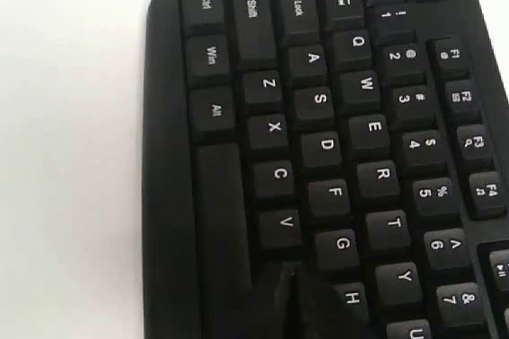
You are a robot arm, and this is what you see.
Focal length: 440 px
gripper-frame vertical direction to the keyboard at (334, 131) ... up
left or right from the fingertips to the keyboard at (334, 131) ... right
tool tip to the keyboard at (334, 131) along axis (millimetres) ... 68
